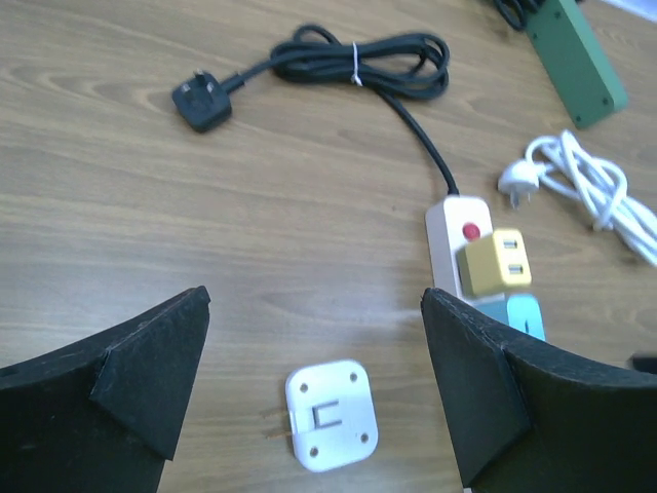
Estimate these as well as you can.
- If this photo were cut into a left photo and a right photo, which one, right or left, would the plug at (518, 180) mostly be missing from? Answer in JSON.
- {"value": "left"}
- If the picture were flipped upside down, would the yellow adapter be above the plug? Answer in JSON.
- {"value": "yes"}
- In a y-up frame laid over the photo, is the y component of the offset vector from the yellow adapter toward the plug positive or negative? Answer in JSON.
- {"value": "positive"}
